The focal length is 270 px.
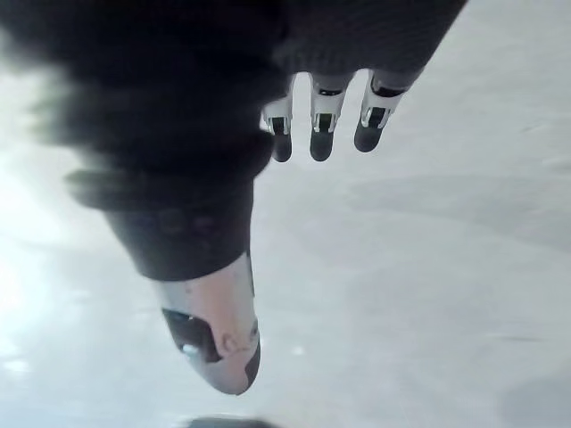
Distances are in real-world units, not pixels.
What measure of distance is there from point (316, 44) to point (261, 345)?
22.5 centimetres

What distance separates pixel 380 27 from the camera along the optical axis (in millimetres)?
67

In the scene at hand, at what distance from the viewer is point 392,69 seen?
0.086m

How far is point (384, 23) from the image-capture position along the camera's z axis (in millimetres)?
66

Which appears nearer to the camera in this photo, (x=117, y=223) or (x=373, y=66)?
(x=117, y=223)

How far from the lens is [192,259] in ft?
0.209

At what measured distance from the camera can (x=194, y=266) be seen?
0.066m

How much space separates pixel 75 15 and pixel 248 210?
50mm

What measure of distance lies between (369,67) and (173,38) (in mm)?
62

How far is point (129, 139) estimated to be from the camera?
45 mm

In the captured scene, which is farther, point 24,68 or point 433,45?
point 433,45

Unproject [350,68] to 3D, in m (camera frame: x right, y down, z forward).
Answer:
(0.022, -0.047, 0.081)

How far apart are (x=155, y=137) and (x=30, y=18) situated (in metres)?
0.025

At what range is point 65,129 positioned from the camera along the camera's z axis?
47 mm

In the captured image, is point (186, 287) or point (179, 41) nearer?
point (179, 41)

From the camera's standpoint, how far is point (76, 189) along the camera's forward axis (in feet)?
0.177

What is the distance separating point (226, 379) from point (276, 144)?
0.446 feet

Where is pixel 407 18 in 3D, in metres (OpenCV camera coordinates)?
(0.031, -0.050, 0.065)

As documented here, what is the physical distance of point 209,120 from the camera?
46mm

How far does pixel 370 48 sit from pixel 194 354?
0.324 ft

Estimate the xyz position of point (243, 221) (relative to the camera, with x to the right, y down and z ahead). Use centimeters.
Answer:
(-0.9, -0.1, 7.2)
